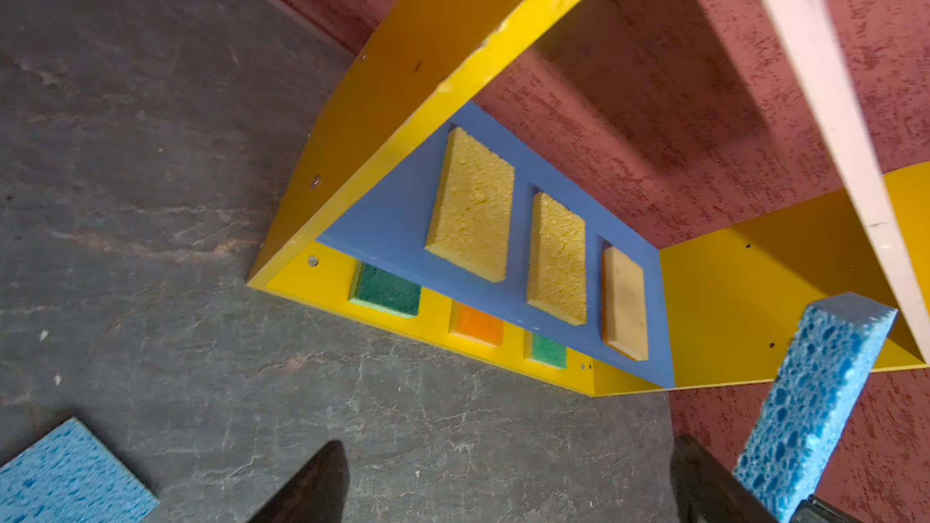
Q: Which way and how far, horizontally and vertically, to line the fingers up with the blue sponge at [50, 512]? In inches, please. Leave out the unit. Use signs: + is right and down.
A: -10.7, 6.1
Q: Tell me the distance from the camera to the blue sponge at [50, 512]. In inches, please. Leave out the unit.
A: 9.2
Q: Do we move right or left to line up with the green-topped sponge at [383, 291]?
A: left
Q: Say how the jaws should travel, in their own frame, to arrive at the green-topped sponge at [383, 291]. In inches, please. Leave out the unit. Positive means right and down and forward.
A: -4.9, 5.6, 10.9
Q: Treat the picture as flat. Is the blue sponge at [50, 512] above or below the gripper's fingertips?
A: below
